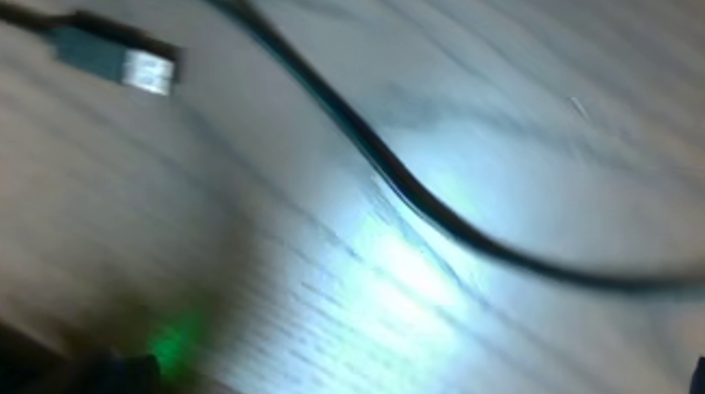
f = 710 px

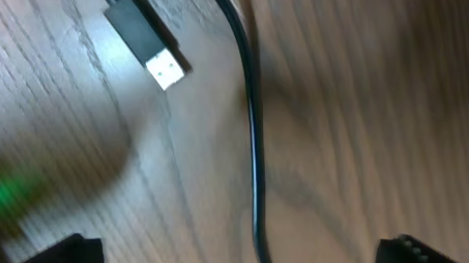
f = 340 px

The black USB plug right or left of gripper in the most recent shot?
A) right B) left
B
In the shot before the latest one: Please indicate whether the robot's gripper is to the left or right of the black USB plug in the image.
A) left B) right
B
